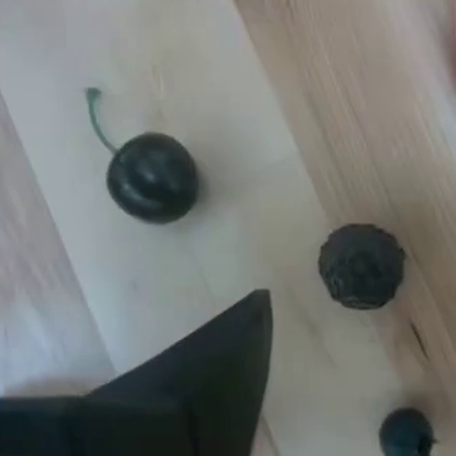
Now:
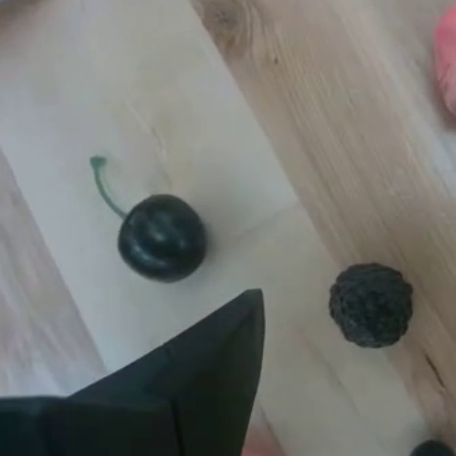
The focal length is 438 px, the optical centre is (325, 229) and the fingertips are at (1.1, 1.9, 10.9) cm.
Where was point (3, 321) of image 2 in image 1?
out of view
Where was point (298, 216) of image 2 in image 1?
[295, 168]
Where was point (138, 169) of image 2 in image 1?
[133, 104]
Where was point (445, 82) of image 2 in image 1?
out of view
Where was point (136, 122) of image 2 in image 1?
[136, 59]
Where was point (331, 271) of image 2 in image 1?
[324, 228]
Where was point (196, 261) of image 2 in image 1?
[187, 204]
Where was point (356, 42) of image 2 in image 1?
out of view
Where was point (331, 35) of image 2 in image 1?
out of view
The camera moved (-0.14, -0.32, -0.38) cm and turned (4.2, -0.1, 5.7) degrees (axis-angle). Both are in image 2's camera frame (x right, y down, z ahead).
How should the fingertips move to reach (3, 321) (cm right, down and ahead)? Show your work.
Match in image 1: out of view, so can't triangulate
Depth: about 15.6 cm
Right of the camera = (x - centre x) * depth / focal length = (3 - 325) * 15.6 / 438 = -11.5 cm
Down from the camera = (y - centre y) * depth / focal length = (321 - 229) * 15.6 / 438 = 3.3 cm
From the fingertips = (right, down, depth) - fingertips = (-11.5, 3.3, 15.6) - (1.1, 1.9, 10.9) = (-12.6, 1.4, 4.7) cm
Between the fingers? no
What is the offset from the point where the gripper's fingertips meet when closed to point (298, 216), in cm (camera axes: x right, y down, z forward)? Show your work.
Match in image 1: (295, 168)
Lens distortion: small
With the camera's turn undone = (295, 168) rotated by (-4.2, 0.1, -5.7) degrees = (292, 204)
Disparity in y = 204 - 216 = -12 px
Pixels from centre = 204 - 229 = -25 px
Depth = (focal length * move down - pixels from centre * move ahead) / disparity = (438 * (-0.32) - (-25) * (-0.38)) / (-12) = (-140.16 - 9.5) / (-12) = -149.66 / (-12) = 12.5 cm
Right of the camera = (x - centre x) * depth / focal length = (298 - 325) * 12.5 / 438 = -0.8 cm
Down from the camera = (y - centre y) * depth / focal length = (216 - 229) * 12.5 / 438 = -0.4 cm
From the fingertips = (right, down, depth) - fingertips = (-0.8, -0.4, 12.5) - (1.1, 1.9, 10.9) = (-1.9, -2.3, 1.6) cm
Between the fingers? no
